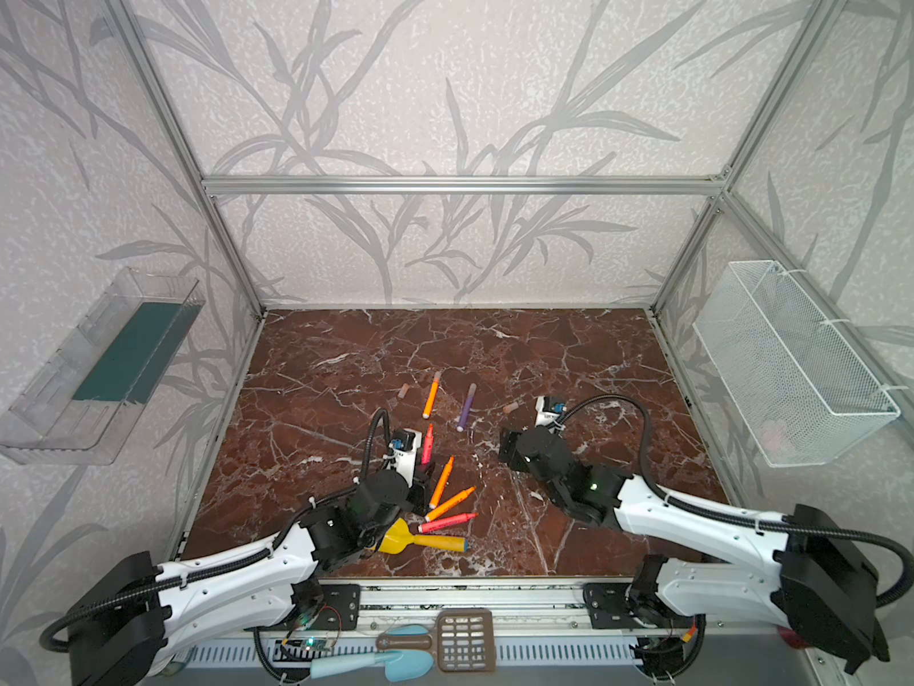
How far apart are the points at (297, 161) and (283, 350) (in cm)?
48.1
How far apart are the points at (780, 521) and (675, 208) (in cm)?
81.5
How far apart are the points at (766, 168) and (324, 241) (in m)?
1.019
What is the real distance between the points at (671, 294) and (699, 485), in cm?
54.8
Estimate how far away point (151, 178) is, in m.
0.830
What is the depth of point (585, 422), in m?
1.003
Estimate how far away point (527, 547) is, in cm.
82.0
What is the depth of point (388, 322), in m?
1.214
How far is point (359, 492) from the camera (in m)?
0.599
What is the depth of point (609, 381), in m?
1.076
